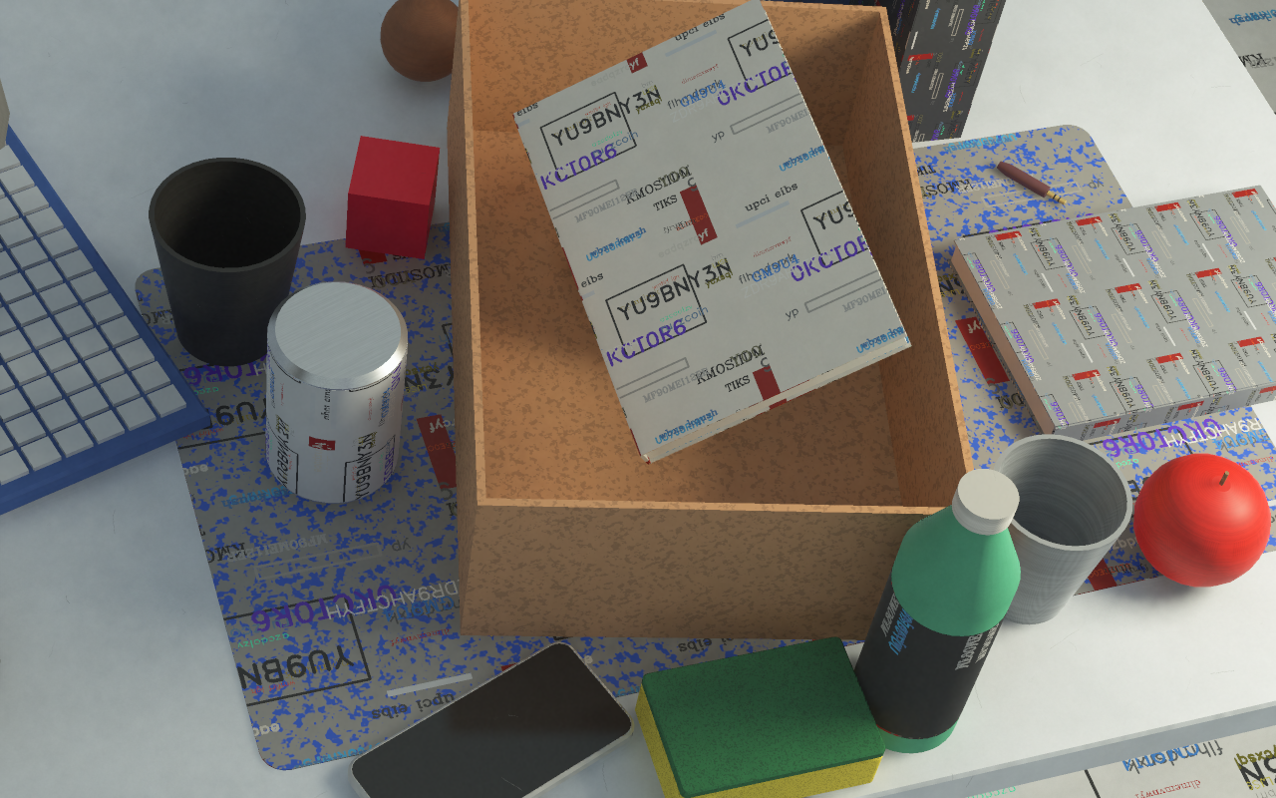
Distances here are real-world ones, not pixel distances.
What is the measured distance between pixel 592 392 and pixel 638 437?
0.427ft

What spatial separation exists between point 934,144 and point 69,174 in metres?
0.552

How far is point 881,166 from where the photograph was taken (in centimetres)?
145.5

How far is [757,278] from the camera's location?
50.92 inches

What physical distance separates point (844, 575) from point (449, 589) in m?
0.216

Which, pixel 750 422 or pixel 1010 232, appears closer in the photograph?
pixel 750 422

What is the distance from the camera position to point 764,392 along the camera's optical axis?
1.270 metres

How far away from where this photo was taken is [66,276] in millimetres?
1394

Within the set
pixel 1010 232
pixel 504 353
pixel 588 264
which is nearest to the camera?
pixel 588 264

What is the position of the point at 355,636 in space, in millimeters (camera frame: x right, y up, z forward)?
(-151, -127, 1288)

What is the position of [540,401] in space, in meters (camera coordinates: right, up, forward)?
(-0.056, -0.001, 1.399)

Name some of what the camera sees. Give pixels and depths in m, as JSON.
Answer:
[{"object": "bottle", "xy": [940, 613], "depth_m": 1.187}, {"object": "sponge", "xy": [761, 724], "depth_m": 1.247}]

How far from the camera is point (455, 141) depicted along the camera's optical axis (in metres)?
1.446

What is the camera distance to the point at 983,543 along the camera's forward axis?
116.5 cm

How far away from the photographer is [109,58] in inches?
60.26

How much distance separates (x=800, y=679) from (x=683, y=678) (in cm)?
6.3

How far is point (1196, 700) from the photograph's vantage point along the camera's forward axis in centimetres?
133.3

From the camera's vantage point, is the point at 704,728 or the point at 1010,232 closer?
the point at 704,728
